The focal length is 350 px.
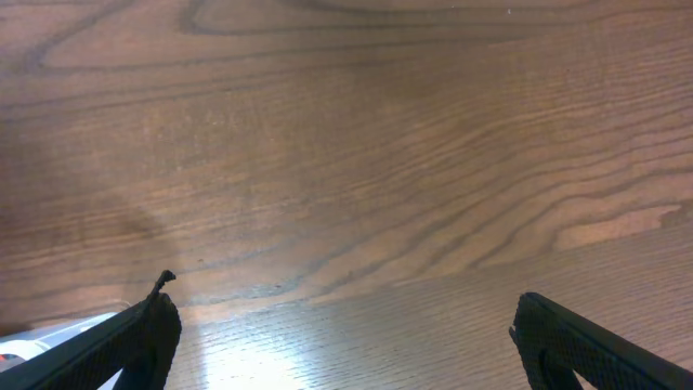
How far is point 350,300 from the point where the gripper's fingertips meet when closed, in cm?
21.2

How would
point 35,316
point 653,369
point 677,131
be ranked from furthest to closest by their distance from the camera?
point 677,131 → point 35,316 → point 653,369

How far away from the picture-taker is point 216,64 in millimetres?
306

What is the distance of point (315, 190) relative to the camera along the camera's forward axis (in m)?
0.30

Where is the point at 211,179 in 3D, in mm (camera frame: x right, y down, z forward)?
(-113, -12, 300)

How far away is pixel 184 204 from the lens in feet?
0.98

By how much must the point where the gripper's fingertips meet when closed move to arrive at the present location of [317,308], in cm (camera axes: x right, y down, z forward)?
(-2.1, 6.2, 20.3)

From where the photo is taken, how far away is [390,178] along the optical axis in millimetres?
307

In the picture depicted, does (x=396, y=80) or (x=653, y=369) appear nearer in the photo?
(x=653, y=369)

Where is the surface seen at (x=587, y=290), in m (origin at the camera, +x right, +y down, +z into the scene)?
(0.218, 0.087, 0.310)

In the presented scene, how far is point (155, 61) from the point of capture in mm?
303

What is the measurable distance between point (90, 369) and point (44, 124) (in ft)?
1.07

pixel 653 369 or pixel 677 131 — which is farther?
pixel 677 131

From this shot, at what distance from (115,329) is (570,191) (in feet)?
1.15

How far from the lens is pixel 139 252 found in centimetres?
29.4

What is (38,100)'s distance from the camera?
297mm

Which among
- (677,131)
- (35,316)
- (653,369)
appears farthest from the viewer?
(677,131)

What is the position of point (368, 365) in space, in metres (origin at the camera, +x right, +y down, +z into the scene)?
(0.022, 0.146, 0.297)

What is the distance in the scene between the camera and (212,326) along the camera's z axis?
294 mm

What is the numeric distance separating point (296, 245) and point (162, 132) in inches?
5.90

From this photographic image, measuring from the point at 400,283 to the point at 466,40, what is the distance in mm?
225

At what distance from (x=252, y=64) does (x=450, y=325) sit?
0.28 meters

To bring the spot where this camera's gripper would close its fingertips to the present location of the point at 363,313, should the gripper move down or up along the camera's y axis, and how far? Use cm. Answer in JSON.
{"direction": "down", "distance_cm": 6.7}

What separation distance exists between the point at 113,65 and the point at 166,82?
1.89 inches

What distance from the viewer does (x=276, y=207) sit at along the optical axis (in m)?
0.30

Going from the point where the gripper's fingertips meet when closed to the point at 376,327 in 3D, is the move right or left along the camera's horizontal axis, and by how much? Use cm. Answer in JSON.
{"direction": "right", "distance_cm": 2.8}
